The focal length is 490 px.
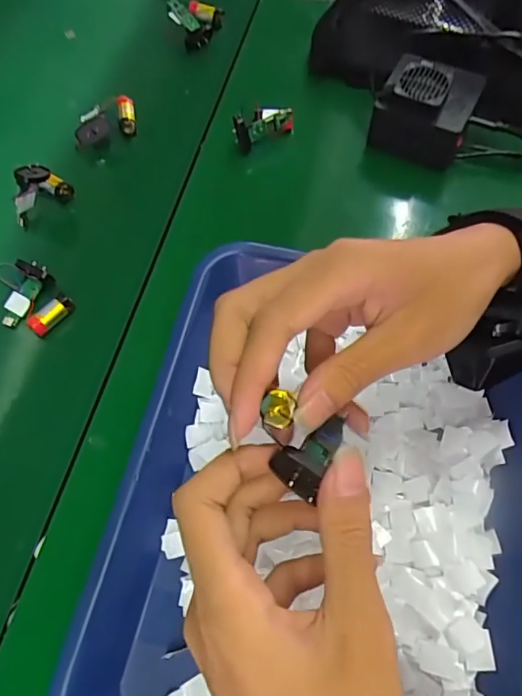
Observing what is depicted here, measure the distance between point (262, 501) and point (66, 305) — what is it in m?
0.26

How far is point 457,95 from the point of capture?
414 mm

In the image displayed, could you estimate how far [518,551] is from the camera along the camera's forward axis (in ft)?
0.95

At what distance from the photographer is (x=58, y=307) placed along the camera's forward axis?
38.5 centimetres

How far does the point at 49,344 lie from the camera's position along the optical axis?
15.55 inches

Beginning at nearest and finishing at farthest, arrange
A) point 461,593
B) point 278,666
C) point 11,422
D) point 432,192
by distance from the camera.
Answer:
point 278,666
point 461,593
point 11,422
point 432,192

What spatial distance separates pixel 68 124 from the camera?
50.2 centimetres

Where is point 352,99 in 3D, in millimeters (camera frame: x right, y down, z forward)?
(96, -260, 512)

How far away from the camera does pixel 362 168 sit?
0.46m

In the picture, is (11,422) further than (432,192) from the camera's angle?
No

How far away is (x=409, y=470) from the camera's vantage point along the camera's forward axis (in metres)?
0.32

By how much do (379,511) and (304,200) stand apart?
1.087 ft

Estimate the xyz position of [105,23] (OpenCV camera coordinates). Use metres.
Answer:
(-0.168, -0.350, 0.529)

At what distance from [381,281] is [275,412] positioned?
67 millimetres

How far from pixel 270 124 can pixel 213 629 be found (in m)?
0.41

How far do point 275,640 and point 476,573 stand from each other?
18.7cm

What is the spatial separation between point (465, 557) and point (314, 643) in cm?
17.4

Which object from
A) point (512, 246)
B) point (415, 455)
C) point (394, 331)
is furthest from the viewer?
point (415, 455)

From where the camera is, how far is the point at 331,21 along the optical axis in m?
0.46

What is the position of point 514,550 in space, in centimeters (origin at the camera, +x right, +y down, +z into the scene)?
(15.1, 12.1, 29.1)

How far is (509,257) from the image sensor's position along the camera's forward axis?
23.1cm

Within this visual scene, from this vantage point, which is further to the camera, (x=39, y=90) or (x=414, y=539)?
(x=39, y=90)

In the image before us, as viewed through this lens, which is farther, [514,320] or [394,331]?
[514,320]
